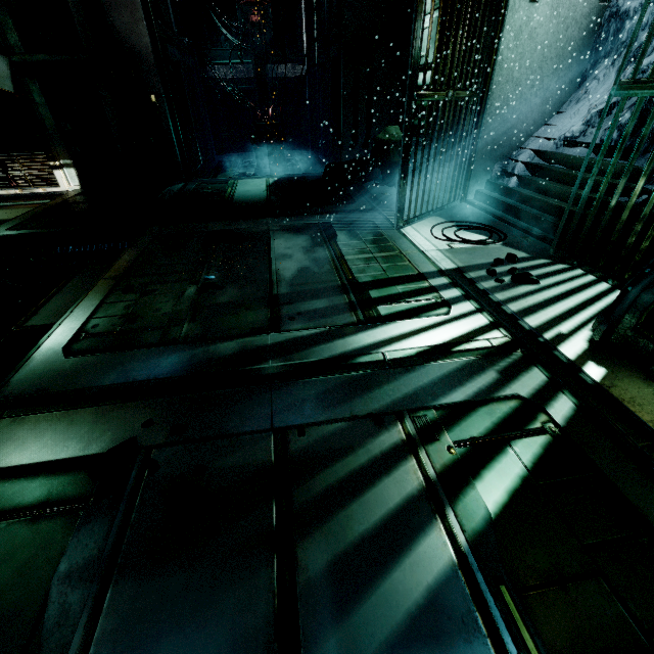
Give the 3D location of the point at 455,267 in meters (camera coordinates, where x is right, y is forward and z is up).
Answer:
(1.36, 3.46, 0.63)

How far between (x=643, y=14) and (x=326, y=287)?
10.6 ft

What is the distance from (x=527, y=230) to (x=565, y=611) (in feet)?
13.6

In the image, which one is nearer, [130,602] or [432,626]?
[432,626]

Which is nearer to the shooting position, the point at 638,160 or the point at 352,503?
the point at 352,503

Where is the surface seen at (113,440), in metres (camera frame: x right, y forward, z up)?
(-1.16, 1.77, -0.62)

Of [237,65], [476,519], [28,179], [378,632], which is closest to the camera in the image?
[378,632]

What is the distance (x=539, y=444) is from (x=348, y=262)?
8.21ft

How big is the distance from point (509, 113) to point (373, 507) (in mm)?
5811

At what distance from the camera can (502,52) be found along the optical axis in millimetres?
4426

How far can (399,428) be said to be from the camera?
70.1 inches

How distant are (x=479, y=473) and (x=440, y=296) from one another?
67.8 inches

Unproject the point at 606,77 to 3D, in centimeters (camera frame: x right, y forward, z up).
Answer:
(372, 435, 332)

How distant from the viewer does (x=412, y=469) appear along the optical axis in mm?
1584

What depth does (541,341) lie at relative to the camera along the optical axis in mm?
2389

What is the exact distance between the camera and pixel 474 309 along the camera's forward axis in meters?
2.78

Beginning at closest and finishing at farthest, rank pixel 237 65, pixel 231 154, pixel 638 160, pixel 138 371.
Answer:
pixel 138 371 < pixel 638 160 < pixel 237 65 < pixel 231 154

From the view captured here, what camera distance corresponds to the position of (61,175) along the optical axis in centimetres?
725

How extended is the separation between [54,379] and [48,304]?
1.48 metres

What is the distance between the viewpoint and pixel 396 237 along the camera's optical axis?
13.9ft

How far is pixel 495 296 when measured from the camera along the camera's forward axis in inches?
115

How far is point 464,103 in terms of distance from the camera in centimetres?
436
